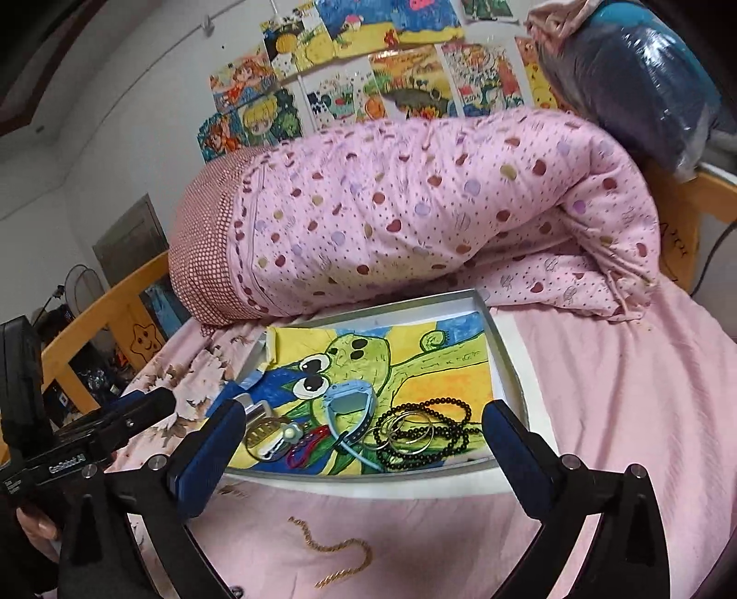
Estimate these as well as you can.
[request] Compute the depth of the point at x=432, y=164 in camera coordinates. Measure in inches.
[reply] Around 12.5 inches
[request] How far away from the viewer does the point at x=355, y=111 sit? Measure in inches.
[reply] Around 33.4 inches
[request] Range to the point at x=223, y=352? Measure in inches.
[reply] Around 20.8 inches
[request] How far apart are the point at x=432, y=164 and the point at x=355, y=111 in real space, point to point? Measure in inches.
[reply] Around 31.3 inches
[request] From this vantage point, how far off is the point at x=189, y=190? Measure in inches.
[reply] Around 22.7 inches
